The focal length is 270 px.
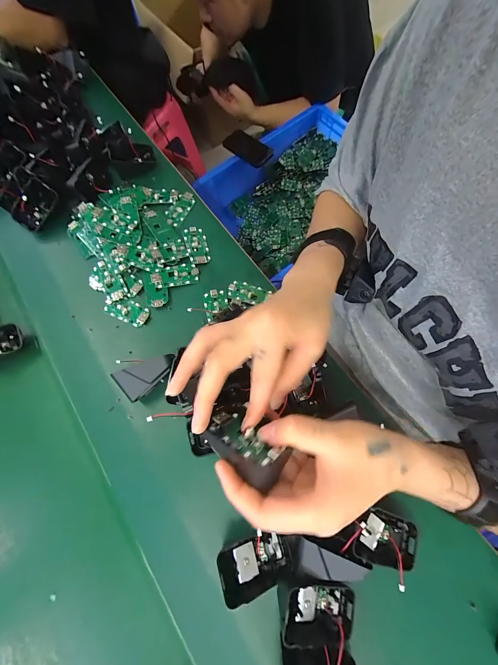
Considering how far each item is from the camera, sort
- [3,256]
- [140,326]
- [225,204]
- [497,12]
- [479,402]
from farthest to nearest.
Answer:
[225,204], [3,256], [140,326], [479,402], [497,12]

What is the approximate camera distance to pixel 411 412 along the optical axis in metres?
0.340

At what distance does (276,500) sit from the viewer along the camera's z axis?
0.581 ft

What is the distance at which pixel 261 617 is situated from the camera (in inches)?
10.59

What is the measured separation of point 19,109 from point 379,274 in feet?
1.900

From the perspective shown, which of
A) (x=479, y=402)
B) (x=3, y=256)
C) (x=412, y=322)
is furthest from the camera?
(x=3, y=256)

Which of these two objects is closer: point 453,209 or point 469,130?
point 469,130

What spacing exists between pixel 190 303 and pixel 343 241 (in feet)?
0.691

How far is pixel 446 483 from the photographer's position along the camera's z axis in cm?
20.3

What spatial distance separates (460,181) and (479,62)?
0.061 m

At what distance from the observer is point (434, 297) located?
0.760 ft

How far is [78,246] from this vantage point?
398 millimetres

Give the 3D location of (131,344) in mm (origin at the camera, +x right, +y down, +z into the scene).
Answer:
(-155, 16, 353)

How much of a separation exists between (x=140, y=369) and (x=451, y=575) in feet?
1.312

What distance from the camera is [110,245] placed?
1.260 ft

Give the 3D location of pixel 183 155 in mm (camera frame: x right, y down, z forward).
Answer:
(-288, -783, 1185)

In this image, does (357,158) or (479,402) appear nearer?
(479,402)

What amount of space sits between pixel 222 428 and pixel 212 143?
1.726m

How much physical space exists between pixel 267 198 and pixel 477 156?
785 mm

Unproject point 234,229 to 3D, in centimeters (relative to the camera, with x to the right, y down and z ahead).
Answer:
(-4.8, -33.3, 87.1)

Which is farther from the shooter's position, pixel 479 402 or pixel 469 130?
pixel 479 402

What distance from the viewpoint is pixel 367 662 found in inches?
10.23

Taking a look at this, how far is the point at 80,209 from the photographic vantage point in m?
0.410
